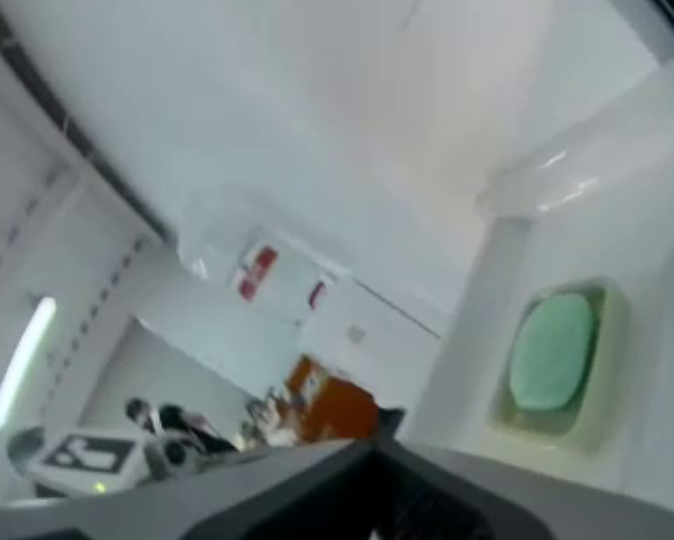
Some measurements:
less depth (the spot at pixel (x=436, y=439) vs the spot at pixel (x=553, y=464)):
the spot at pixel (x=553, y=464)
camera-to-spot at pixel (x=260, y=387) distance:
134.0 inches
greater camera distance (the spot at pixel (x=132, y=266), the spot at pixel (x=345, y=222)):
the spot at pixel (x=132, y=266)
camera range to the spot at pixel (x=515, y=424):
7.0 inches
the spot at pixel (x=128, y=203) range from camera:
106.3 inches
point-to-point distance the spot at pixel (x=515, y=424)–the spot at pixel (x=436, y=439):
3.5 inches
